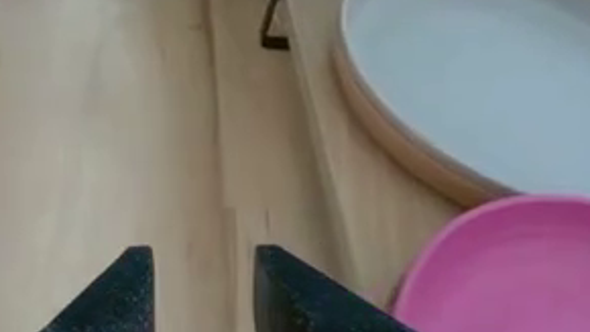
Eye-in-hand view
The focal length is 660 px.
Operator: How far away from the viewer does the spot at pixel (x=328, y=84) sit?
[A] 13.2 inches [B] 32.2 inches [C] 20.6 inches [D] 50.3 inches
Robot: A
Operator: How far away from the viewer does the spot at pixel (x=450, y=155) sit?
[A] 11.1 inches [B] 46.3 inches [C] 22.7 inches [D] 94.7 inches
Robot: A
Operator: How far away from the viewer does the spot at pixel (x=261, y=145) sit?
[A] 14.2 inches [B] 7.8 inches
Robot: A
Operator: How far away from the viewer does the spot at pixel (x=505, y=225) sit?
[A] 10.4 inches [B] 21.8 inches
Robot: A
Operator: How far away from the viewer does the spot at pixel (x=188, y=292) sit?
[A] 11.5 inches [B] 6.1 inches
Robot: A
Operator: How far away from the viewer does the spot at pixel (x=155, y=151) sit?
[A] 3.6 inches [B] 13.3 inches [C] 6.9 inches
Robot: B
